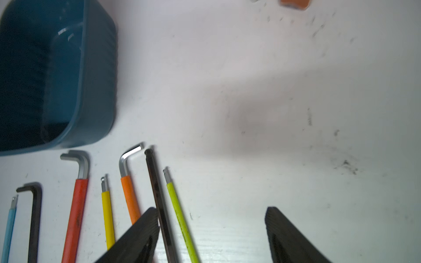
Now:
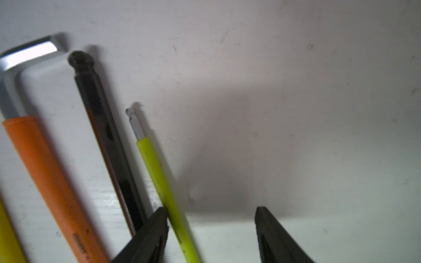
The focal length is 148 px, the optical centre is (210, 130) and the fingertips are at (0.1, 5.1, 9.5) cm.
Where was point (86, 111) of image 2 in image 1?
[148, 172]
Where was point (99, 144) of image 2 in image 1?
[152, 188]
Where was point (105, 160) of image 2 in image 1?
[154, 196]
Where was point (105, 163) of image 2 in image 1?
[153, 196]
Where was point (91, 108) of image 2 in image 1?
[150, 172]
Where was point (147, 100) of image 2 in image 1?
[171, 165]
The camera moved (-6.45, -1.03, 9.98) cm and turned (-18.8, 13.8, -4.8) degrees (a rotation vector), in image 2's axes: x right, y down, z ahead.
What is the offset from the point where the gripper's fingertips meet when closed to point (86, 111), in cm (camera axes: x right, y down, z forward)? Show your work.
In image 1: (148, 172)
Lens distortion: small
Without the rotation = (148, 172) rotated by (18.8, -13.8, 4.8) degrees = (102, 117)
Parallax in x = 102 - 86 = 16 px
Pixels from centre = 102 - 210 = -108 px
Depth = (focal length * move right - pixels from centre * move ahead) / parallax = (148 * (-6.45) - (-108) * 9.98) / 16 = (-954.6 - (-1077.84)) / 16 = 123.24 / 16 = 7.7 cm
Right of the camera = (x - centre x) * depth / focal length = (86 - 210) * 7.7 / 148 = -6.5 cm
Down from the camera = (y - centre y) * depth / focal length = (111 - 130) * 7.7 / 148 = -1.0 cm
From the fingertips = (right, down, depth) - fingertips = (-6.5, -1.0, 7.7) - (0.1, 5.1, 9.5) = (-6.6, -6.1, -1.8) cm
Between the fingers? no
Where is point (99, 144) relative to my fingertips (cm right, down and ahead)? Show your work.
In image 1: (152, 188)
Lens distortion: small, but non-square pixels can throw off triangulation
Depth ~ 8.6 cm
Right of the camera = (x - centre x) * depth / focal length = (99 - 210) * 8.6 / 148 = -6.4 cm
Down from the camera = (y - centre y) * depth / focal length = (144 - 130) * 8.6 / 148 = 0.8 cm
From the fingertips = (right, down, depth) - fingertips = (-6.4, 0.8, 8.6) - (0.1, 5.1, 9.5) = (-6.5, -4.3, -0.9) cm
Between the fingers? no
